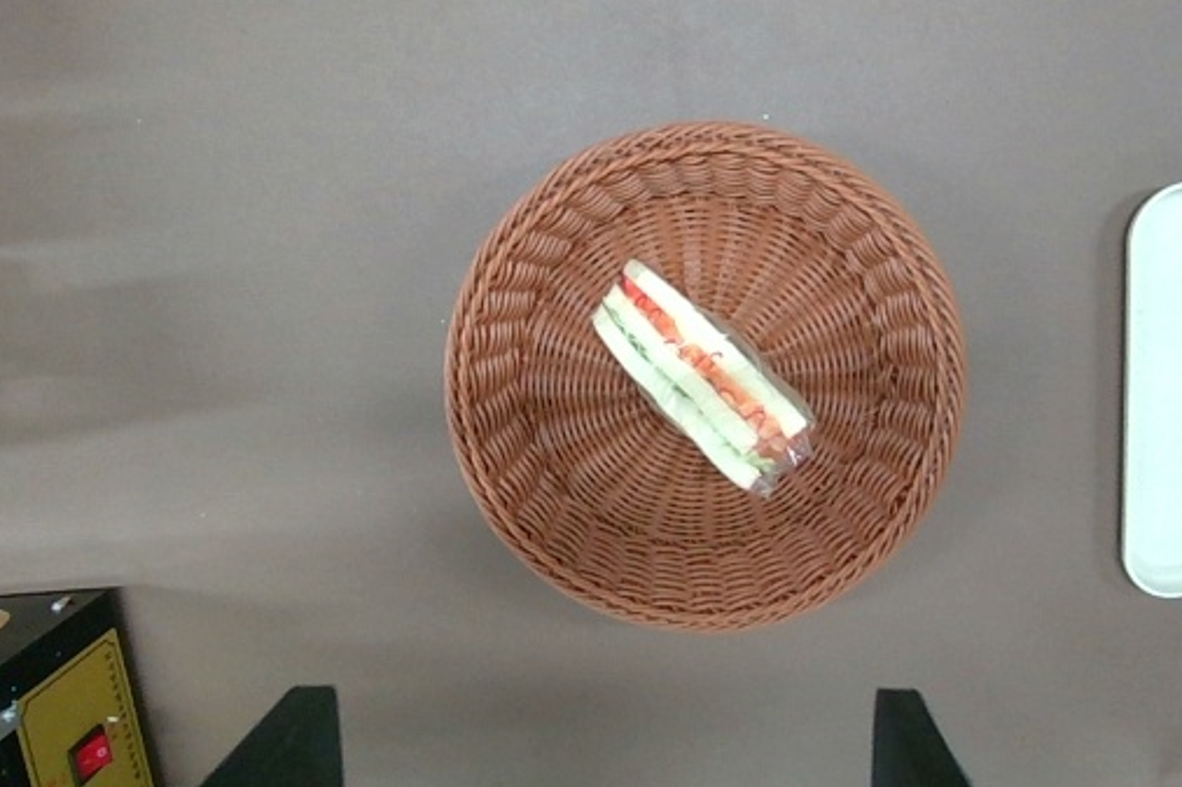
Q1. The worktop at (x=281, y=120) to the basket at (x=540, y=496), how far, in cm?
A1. Approx. 26.9 cm

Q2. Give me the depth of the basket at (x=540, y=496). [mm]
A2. Approx. 554 mm

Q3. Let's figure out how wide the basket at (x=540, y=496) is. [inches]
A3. Approx. 11.4 in

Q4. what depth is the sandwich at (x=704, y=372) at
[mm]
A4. Approx. 470 mm

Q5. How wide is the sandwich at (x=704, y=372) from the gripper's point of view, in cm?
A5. Approx. 5.5 cm

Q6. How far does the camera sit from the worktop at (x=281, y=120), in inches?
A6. Approx. 20.8 in

